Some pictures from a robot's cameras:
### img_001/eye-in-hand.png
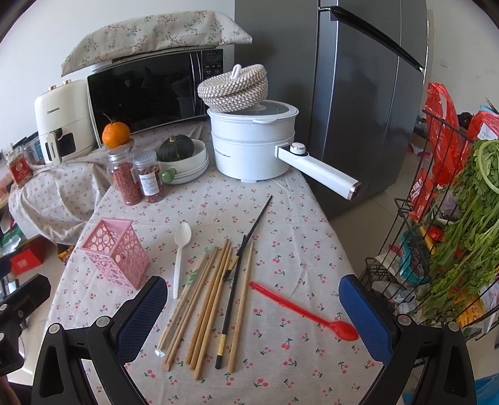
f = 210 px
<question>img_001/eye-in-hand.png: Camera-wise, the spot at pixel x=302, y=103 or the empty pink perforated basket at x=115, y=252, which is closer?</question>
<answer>the empty pink perforated basket at x=115, y=252</answer>
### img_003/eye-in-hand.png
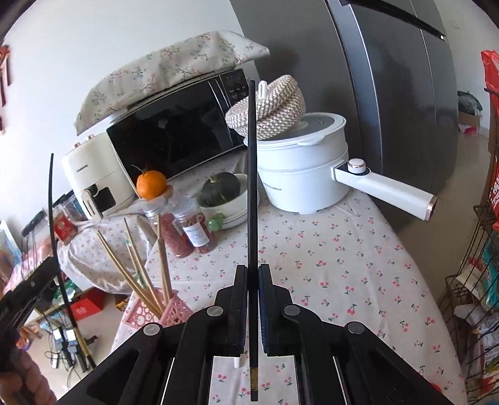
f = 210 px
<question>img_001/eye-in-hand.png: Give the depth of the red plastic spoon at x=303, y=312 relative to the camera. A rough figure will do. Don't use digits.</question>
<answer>ten inches</answer>
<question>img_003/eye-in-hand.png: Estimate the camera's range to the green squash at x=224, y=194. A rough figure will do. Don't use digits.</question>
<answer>nineteen inches</answer>
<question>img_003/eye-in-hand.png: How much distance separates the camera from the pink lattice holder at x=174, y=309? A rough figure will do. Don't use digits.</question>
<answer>ten inches</answer>
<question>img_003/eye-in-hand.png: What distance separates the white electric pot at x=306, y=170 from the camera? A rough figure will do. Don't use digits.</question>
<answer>fifteen inches</answer>
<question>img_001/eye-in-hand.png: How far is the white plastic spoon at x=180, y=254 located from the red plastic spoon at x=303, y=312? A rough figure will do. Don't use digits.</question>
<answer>nine inches</answer>
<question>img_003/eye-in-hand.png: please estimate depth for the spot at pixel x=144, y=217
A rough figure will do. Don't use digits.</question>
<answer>twenty-five inches</answer>
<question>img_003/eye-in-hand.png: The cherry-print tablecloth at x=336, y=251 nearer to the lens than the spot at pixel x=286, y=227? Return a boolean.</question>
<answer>true</answer>
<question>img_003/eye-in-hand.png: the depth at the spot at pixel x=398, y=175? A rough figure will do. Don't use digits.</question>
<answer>nineteen inches</answer>
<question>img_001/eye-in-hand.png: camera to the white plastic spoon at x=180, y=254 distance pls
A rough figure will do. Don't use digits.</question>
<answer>thirteen inches</answer>
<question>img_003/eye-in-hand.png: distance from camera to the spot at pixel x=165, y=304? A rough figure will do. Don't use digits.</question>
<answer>ten inches</answer>
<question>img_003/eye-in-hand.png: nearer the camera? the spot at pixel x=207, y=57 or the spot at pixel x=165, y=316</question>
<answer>the spot at pixel x=165, y=316</answer>
